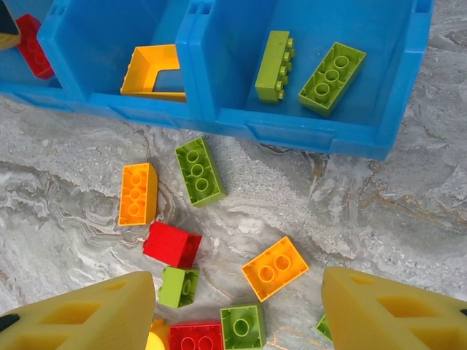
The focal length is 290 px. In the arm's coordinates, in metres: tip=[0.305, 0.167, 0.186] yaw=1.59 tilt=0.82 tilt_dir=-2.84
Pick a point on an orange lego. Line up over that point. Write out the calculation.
Orange lego: at (279, 265)
Where the gripper would land: (292, 277)
Offset right in the image: about -0.009 m
Offset up in the image: about 0.009 m
Image right, in the arm's axes = (cos(yaw), sin(yaw)) = (cos(1.59), sin(1.59)) = (-0.019, 1.000)
Image up, in the arm's axes = (-sin(yaw), cos(yaw)) = (-1.000, -0.019)
Move = offset right * image right + offset up * image up = -0.009 * (-0.019, 1.000) + 0.009 * (-1.000, -0.019) = (-0.009, -0.009) m
Target = tip + move = (0.305, 0.167) + (-0.009, -0.009) = (0.296, 0.158) m
Length of the move = sqrt((-0.009)^2 + (-0.009)^2) = 0.013 m
Lined up before the move (within 0.02 m)? 0.013 < 0.02, so yes
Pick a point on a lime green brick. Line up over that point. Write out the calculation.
Lime green brick: at (177, 291)
Where the gripper would land: (292, 277)
Offset right in the image: about -0.095 m
Offset up in the image: about -0.009 m
Image right, in the arm's axes = (cos(yaw), sin(yaw)) = (cos(1.59), sin(1.59)) = (-0.019, 1.000)
Image up, in the arm's axes = (-sin(yaw), cos(yaw)) = (-1.000, -0.019)
Move = offset right * image right + offset up * image up = -0.095 * (-0.019, 1.000) + (-0.009) * (-1.000, -0.019) = (0.011, -0.095) m
Target = tip + move = (0.305, 0.167) + (0.011, -0.095) = (0.316, 0.072) m
Length of the move = sqrt(0.011^2 + (-0.095)^2) = 0.096 m
Lined up before the move (within 0.02 m)? 0.096 >= 0.02, so no
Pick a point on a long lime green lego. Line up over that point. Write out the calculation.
Long lime green lego: at (205, 189)
Where the gripper would land: (292, 277)
Offset right in the image: about -0.073 m
Offset up in the image: about 0.080 m
Image right, in the arm's axes = (cos(yaw), sin(yaw)) = (cos(1.59), sin(1.59)) = (-0.019, 1.000)
Image up, in the arm's axes = (-sin(yaw), cos(yaw)) = (-1.000, -0.019)
Move = offset right * image right + offset up * image up = -0.073 * (-0.019, 1.000) + 0.080 * (-1.000, -0.019) = (-0.079, -0.075) m
Target = tip + move = (0.305, 0.167) + (-0.079, -0.075) = (0.226, 0.092) m
Length of the move = sqrt((-0.079)^2 + (-0.075)^2) = 0.109 m
Lined up before the move (within 0.02 m)? 0.109 >= 0.02, so no
